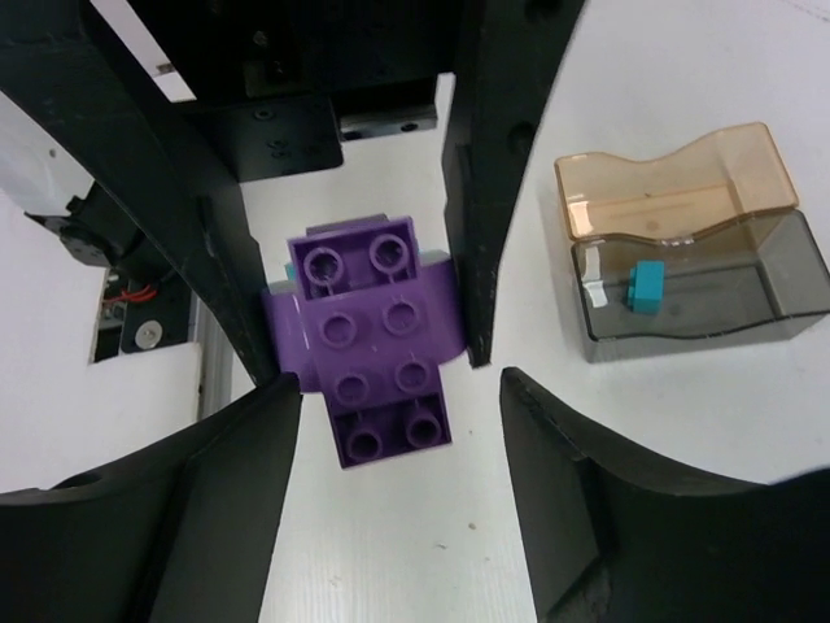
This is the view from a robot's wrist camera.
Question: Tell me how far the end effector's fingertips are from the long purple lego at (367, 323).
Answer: 2.5 cm.

